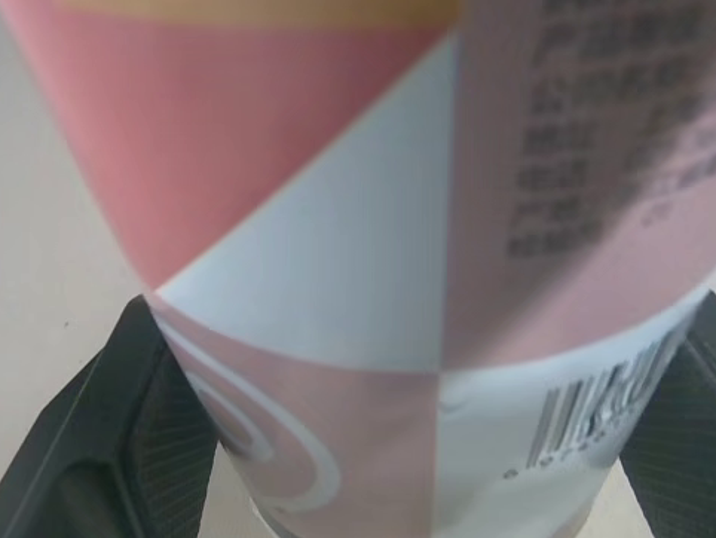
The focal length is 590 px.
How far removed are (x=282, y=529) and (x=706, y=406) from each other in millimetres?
52

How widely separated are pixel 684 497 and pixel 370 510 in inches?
1.39

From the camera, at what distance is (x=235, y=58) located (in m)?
0.039

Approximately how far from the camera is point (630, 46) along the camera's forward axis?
0.039 m

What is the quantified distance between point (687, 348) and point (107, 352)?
6.4cm

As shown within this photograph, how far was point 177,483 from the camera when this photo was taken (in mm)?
67

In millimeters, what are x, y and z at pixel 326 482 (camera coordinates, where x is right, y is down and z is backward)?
(-3, 22, -61)

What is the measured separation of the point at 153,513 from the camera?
0.202 feet

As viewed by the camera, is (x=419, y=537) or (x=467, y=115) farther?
(x=419, y=537)

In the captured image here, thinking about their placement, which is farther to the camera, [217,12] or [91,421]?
[91,421]

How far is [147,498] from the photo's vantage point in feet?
0.199

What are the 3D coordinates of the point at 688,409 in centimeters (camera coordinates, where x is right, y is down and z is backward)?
(3.6, 1.5, -6.4)

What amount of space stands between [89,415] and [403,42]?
4.8cm

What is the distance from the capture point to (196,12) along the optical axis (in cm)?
3.7

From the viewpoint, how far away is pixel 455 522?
0.063 meters

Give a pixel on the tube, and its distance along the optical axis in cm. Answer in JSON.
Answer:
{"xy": [367, 199], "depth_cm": 4.4}

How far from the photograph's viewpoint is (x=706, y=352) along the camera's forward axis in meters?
0.062
